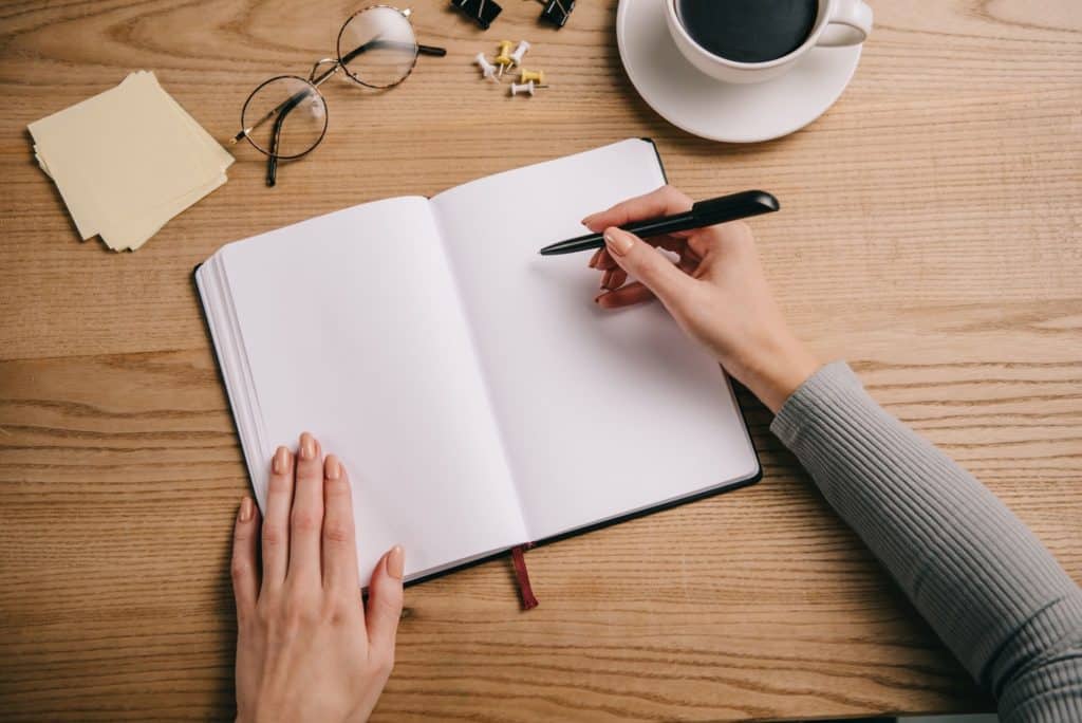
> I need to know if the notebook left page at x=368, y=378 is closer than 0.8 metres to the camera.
yes
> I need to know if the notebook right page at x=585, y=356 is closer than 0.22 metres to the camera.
no
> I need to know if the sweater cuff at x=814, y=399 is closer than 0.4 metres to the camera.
no
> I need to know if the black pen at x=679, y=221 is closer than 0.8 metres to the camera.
yes
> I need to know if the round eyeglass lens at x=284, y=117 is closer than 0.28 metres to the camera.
no
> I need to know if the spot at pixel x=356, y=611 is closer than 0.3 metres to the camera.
no
